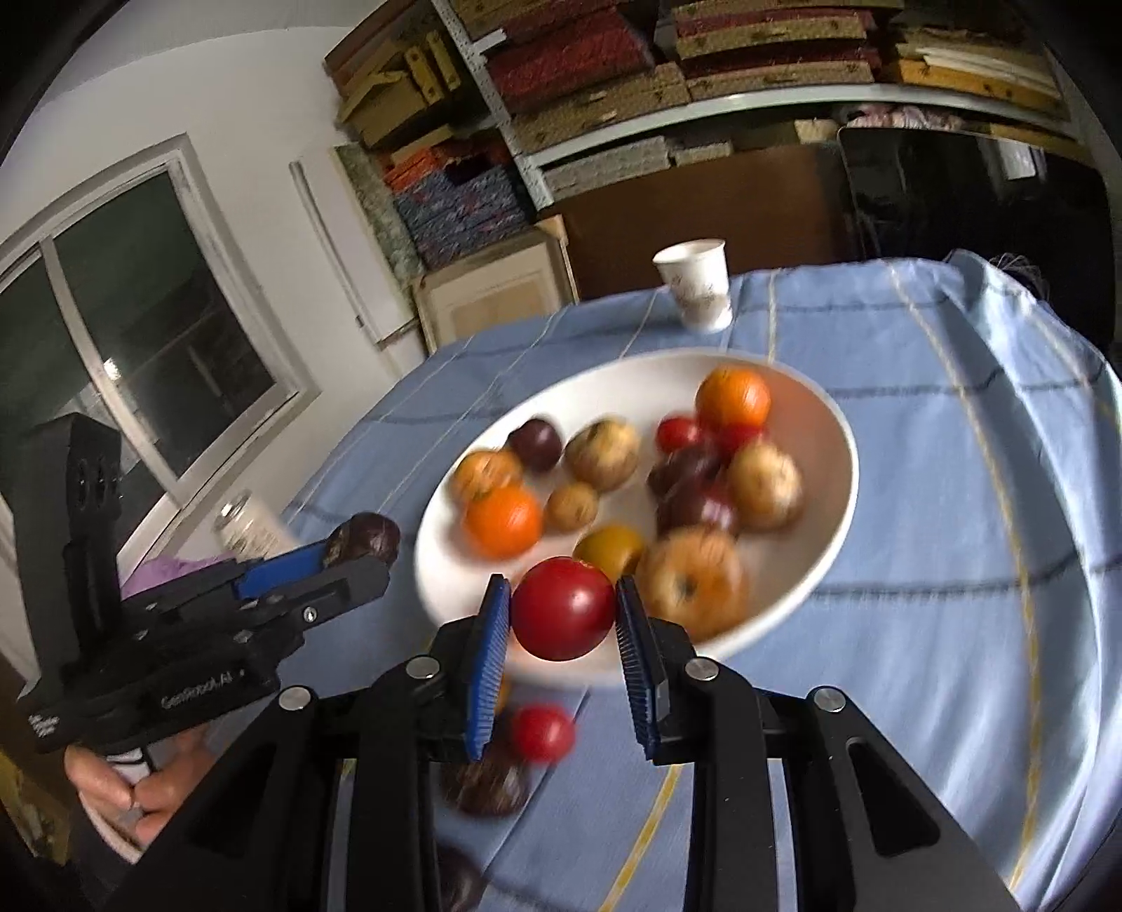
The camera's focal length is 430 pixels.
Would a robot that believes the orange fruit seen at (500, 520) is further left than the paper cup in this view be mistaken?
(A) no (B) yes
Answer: A
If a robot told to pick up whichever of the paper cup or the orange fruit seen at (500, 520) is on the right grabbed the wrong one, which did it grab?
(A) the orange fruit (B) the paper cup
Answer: A
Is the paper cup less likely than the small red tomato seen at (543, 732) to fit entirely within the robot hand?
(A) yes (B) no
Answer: A
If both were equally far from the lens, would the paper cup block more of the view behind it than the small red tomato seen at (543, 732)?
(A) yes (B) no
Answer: A
